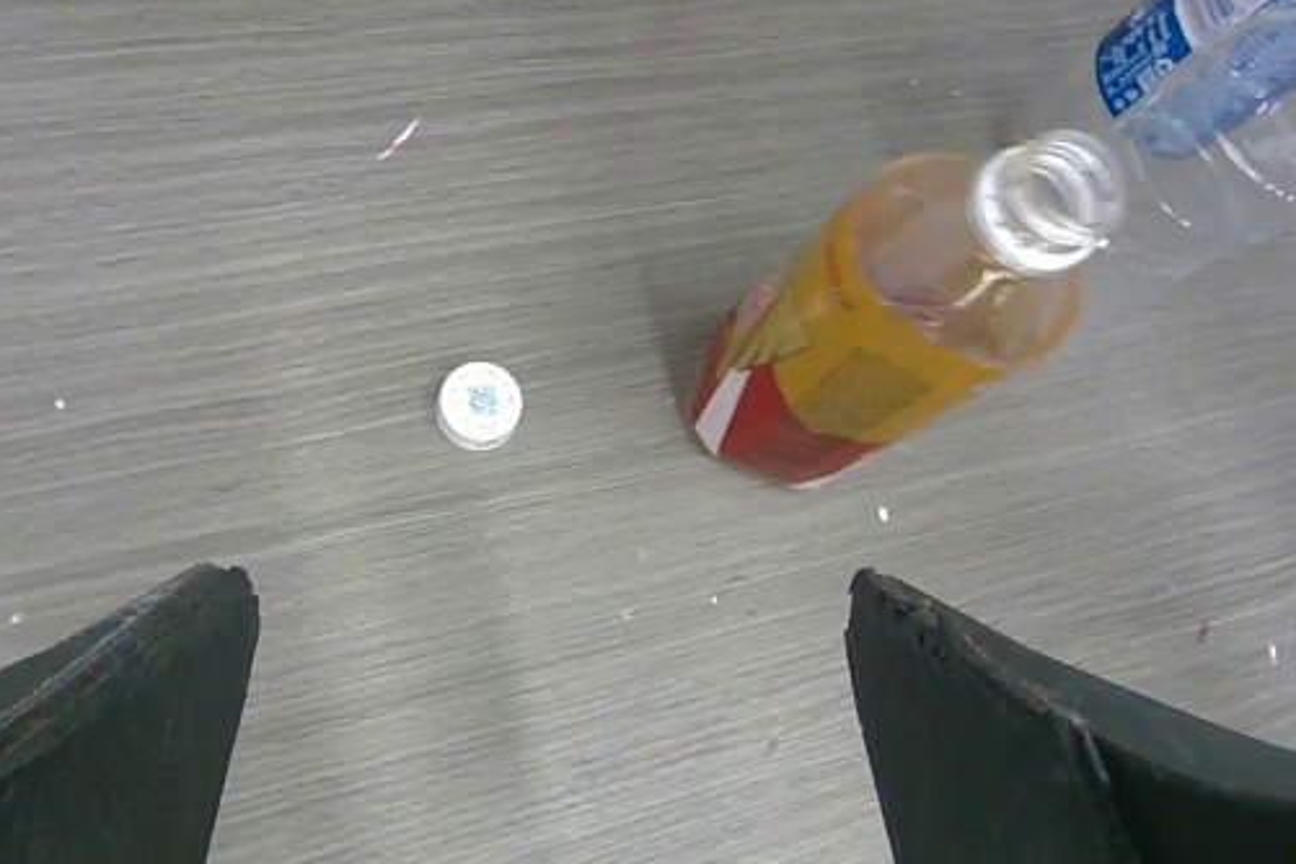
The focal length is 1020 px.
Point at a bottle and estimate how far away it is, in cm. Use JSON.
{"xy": [937, 288], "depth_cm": 25.7}
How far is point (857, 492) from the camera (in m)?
0.399
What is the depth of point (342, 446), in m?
0.359
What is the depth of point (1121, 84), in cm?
38.4
